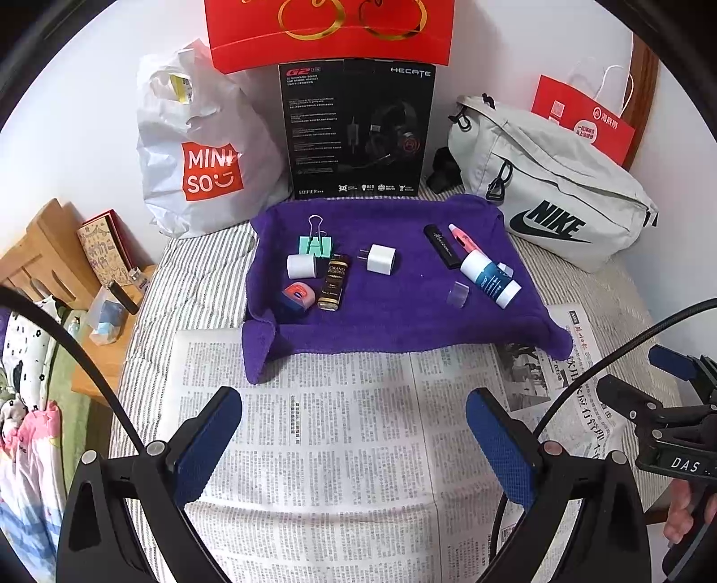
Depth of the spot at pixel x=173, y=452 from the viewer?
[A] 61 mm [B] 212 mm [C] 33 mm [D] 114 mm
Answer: A
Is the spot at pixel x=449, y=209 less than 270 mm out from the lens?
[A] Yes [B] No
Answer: B
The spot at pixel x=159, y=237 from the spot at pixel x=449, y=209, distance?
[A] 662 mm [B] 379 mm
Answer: A
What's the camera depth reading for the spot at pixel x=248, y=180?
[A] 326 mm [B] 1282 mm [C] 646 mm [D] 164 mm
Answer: A
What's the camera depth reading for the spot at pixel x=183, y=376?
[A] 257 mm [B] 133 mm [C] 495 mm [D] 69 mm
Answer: A
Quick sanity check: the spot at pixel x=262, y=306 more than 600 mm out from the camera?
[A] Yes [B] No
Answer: B
